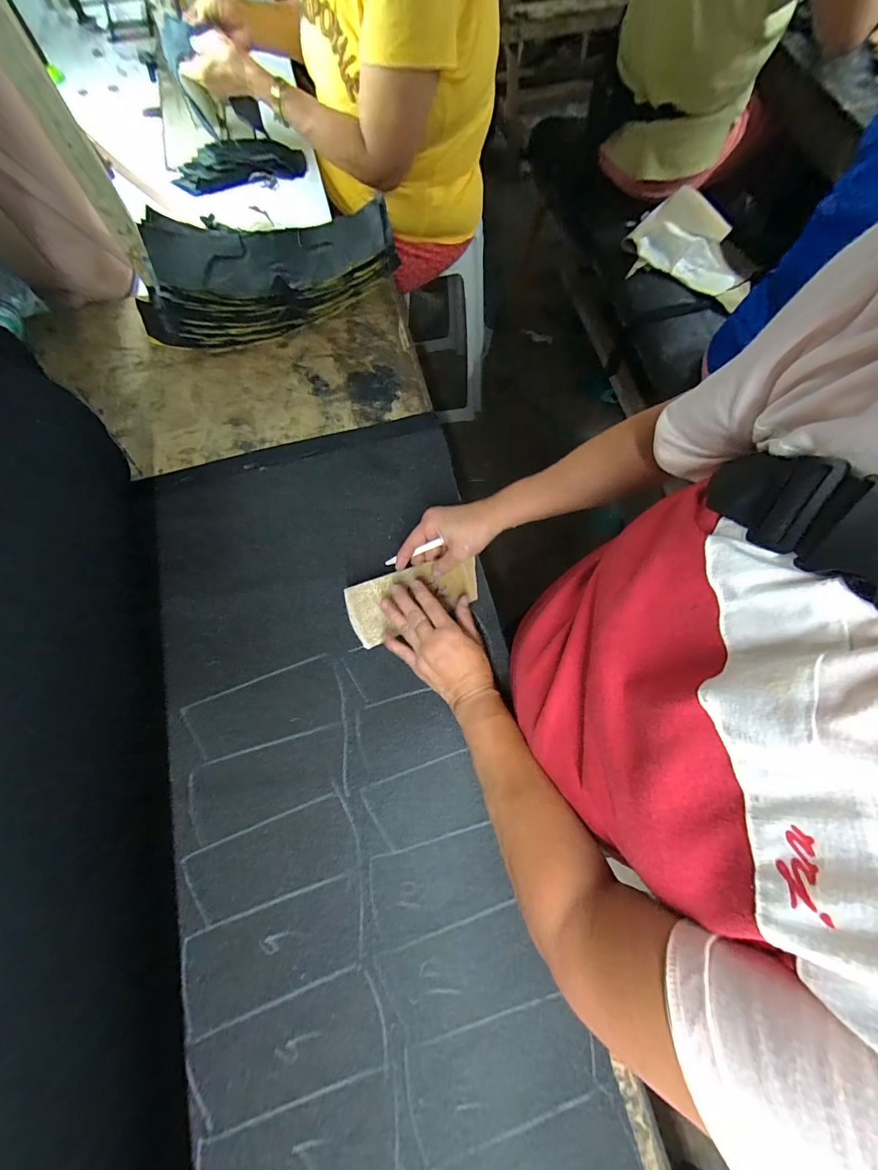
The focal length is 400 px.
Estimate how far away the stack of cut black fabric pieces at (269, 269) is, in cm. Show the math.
Opposite edges: (152, 274), (398, 265)
Actual size ≈ 35.3 cm
Size in the image = √((398 − 152)² + (274 − 265)²) = 246 px
Distance from the camera = focal length × actual size ÷ size in the image = 400 × 35.3 ÷ 246 = 57.4 cm
